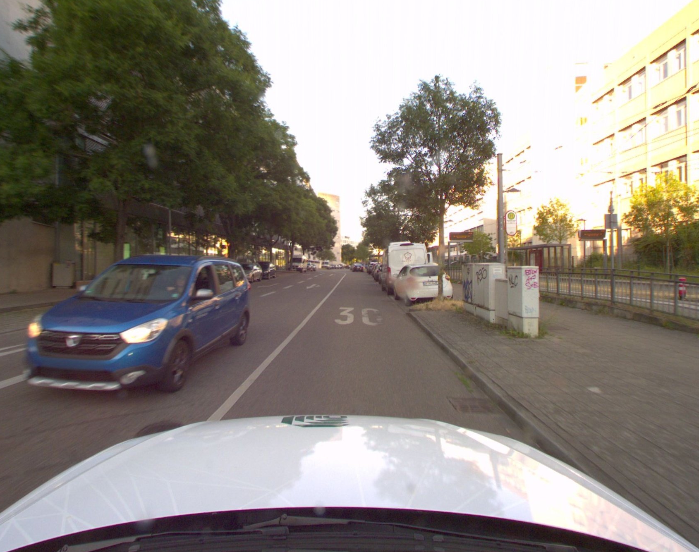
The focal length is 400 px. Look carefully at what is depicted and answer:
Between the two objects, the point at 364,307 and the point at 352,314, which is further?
the point at 364,307

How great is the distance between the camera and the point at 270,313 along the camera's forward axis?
1281 cm

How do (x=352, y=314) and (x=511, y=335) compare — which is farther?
(x=352, y=314)

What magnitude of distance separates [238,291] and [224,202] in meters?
8.44

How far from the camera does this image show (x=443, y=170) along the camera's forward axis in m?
13.9

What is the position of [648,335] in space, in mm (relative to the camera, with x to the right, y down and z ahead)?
(5732, 1130, 8498)

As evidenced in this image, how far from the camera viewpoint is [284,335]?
8.97 m

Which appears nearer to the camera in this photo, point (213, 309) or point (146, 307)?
point (146, 307)

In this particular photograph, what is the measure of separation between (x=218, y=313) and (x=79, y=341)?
2193 mm

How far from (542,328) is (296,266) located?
4815cm

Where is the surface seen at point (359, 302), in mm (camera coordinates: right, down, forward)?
(321, 1097, 17106)

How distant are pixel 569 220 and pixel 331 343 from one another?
38.1 m

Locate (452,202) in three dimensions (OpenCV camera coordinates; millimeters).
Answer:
(3065, -2238, 12646)

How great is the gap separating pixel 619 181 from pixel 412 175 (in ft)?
133

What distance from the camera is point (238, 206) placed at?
45.4ft

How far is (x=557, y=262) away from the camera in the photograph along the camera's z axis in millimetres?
37453

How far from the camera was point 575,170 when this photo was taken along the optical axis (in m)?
47.7

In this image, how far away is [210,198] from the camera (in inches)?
570

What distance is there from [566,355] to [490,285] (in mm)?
3315

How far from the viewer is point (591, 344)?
773cm

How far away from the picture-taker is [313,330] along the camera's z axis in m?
9.62

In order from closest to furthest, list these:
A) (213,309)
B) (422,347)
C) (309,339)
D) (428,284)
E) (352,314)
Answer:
(213,309) < (422,347) < (309,339) < (352,314) < (428,284)

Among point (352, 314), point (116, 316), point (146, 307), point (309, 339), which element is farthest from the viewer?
point (352, 314)
